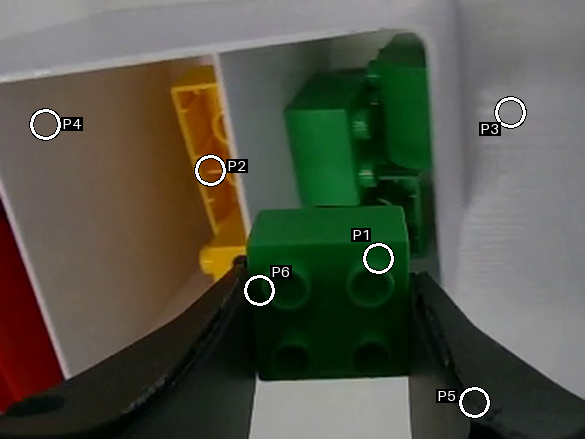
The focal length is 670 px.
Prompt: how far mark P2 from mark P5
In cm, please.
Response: 15.9

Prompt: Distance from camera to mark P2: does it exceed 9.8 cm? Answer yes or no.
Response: Yes.

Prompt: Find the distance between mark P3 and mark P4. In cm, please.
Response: 15.0

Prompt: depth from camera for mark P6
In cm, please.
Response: 13.4

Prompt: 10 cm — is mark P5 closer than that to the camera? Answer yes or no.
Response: Yes.

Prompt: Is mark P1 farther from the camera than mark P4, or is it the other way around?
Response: mark P4

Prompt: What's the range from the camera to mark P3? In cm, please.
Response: 23.1

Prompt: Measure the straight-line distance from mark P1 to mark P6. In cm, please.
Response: 2.4

